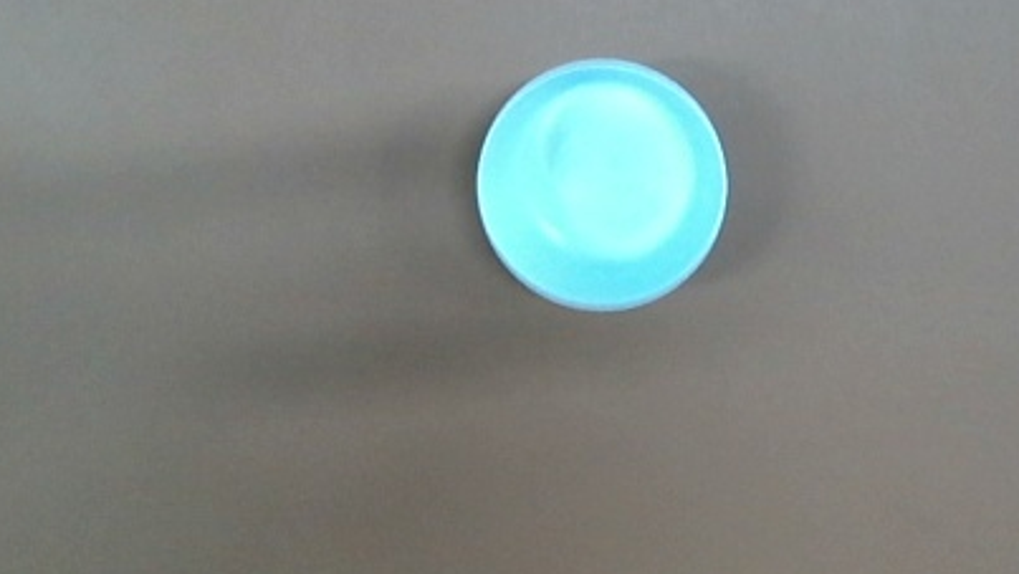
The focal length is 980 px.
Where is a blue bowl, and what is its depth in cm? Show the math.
Pixel: (600, 190)
Edge pixels: (488, 242), (714, 129)
Apparent size = sqrt((714 - 488)^2 + (242 - 129)^2) = 253 px
Real size ≈ 12.6 cm
Distance = focal length * real size / apparent size = 980 * 12.6 / 253 = 48.8 cm
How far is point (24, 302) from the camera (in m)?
0.539
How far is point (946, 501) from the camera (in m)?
0.555
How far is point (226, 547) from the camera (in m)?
0.574
